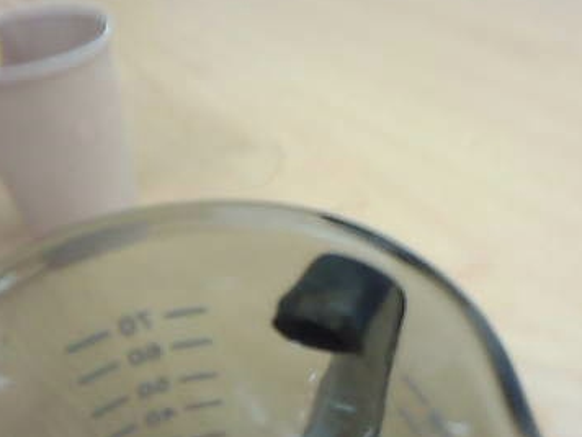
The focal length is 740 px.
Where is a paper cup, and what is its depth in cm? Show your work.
Location: (44, 113)
Opposite edges: (4, 15), (61, 223)
Apparent size = sqrt((61 - 4)^2 + (223 - 15)^2) = 216 px
Physical size: about 9.7 cm
Distance from the camera = focal length * physical size / apparent size = 740 * 9.7 / 216 = 33.2 cm
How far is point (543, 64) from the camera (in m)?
0.469
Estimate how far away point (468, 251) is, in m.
0.329
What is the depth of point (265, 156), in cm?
41.0
